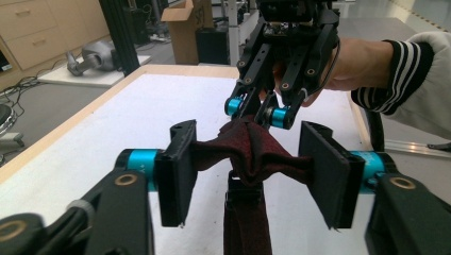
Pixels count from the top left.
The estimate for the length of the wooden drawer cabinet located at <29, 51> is 20 inches.
